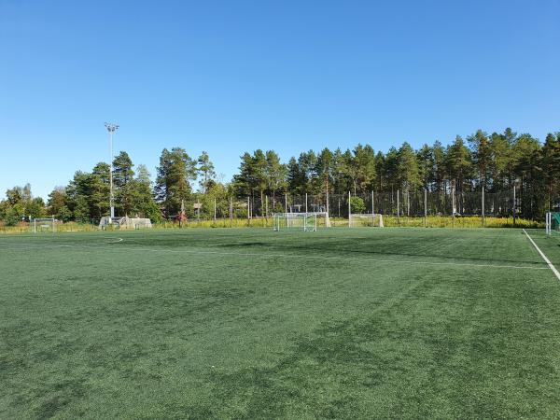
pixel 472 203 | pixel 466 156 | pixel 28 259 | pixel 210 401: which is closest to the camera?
pixel 210 401

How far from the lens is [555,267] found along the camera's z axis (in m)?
7.31

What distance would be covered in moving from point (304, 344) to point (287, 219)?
2782cm

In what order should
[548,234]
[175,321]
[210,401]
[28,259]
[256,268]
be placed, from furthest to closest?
[548,234], [28,259], [256,268], [175,321], [210,401]

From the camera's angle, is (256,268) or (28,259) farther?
(28,259)

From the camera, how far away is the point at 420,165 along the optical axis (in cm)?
7312

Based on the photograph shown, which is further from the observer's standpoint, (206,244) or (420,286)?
(206,244)

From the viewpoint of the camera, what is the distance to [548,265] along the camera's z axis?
24.9 ft

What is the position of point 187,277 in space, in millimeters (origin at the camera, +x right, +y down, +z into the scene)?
(-1547, 1127, 6410)

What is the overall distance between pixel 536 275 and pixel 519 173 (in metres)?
60.0

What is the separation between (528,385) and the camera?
7.54 feet

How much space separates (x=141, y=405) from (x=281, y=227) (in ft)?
94.7

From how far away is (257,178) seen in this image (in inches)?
2766

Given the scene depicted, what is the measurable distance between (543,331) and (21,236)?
92.9 feet

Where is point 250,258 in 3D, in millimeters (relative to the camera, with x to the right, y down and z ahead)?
(-705, 1152, 9227)

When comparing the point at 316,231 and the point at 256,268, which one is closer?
the point at 256,268

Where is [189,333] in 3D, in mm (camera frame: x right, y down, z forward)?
(-796, 1082, 3367)

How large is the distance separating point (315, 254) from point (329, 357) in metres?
7.15

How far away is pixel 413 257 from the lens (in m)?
9.05

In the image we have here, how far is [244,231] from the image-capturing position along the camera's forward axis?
974 inches

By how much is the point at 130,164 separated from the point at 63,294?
201ft

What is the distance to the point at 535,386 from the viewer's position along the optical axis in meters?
2.28

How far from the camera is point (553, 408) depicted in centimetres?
203
